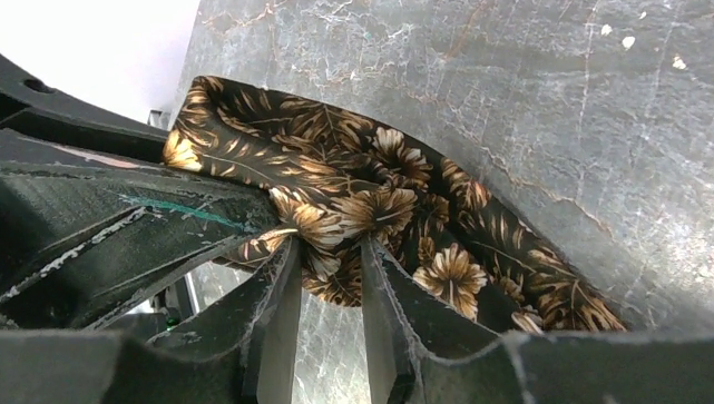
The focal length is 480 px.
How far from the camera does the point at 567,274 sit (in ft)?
0.407

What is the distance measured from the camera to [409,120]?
184 mm

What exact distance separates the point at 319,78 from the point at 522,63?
12.3cm

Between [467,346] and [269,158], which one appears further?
[269,158]

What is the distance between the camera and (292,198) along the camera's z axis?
0.134 metres

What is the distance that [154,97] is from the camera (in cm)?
54.9

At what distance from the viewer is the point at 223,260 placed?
152mm

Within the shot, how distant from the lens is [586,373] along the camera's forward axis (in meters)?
0.033

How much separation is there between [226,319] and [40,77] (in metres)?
0.528

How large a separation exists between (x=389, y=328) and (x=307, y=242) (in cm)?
6.0

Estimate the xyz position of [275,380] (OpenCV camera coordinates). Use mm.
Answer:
(-16, 35, 94)

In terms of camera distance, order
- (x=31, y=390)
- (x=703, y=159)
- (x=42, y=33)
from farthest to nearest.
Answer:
1. (x=42, y=33)
2. (x=703, y=159)
3. (x=31, y=390)

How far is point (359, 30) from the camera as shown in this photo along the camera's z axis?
0.216 m

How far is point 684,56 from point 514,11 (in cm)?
5.2

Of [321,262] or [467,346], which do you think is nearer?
[467,346]

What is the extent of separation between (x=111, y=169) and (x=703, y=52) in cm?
14.3

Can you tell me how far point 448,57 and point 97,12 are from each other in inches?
17.20

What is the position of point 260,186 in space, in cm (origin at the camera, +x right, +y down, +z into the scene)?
(-2.7, -0.4, 13.5)

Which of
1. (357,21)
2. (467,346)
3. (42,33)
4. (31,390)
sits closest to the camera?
(31,390)

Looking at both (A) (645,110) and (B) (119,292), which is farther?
(B) (119,292)

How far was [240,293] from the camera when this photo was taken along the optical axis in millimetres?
98

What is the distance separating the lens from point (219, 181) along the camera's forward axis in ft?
0.442

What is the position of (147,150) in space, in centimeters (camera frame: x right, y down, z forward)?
(-6.5, -1.6, 14.5)
